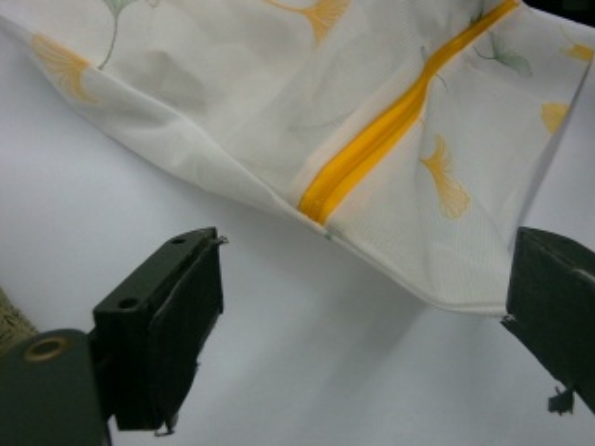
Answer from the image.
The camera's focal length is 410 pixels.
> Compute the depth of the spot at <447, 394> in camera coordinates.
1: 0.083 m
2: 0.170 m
2
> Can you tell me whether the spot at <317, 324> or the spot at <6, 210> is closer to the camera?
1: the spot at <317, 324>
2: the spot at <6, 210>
1
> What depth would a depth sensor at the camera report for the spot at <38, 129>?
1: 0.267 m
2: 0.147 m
1
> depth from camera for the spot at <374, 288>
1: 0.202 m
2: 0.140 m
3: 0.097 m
1
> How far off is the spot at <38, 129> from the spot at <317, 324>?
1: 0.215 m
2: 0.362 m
1
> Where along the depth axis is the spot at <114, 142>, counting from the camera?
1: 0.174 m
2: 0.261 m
2
